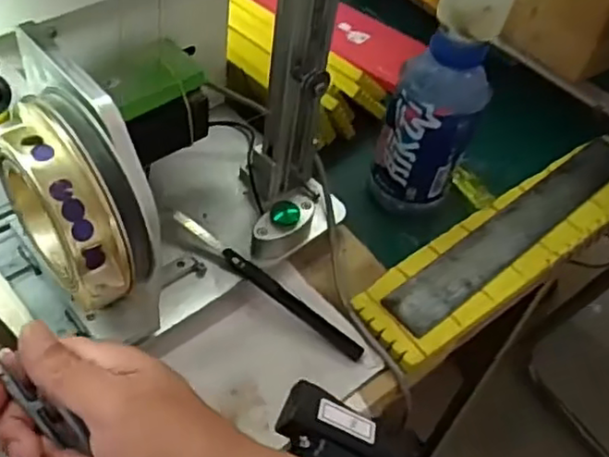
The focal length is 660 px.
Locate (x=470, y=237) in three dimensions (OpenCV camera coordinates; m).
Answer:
(0.136, 0.007, 0.562)

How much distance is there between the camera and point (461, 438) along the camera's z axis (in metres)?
1.265

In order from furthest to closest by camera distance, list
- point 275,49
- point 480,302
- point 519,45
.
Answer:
point 519,45 → point 480,302 → point 275,49

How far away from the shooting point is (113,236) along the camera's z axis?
1.084ft

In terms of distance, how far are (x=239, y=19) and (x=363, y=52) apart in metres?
0.167

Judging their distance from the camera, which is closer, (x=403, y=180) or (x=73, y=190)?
(x=73, y=190)

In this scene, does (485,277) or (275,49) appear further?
(485,277)

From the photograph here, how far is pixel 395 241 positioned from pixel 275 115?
0.498 ft

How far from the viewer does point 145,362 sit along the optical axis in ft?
1.077

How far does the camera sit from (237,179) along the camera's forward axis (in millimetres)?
560

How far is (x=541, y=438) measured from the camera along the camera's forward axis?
1.198 m

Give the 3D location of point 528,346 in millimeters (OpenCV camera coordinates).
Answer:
(386, 205, 1196)

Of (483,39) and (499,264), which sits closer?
(483,39)

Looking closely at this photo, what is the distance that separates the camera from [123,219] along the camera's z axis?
0.328 meters

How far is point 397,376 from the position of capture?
483mm

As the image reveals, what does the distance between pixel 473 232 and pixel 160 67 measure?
0.290 meters

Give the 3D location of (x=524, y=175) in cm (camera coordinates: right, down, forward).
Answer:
(20.6, -5.0, 64.9)

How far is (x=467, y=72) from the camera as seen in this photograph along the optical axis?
19.80 inches

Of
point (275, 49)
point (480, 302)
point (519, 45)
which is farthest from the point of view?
point (519, 45)

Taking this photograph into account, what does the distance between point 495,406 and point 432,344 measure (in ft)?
2.693

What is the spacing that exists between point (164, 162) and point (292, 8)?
19.2 centimetres

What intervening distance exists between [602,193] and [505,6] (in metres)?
0.254

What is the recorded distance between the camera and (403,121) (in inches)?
20.66
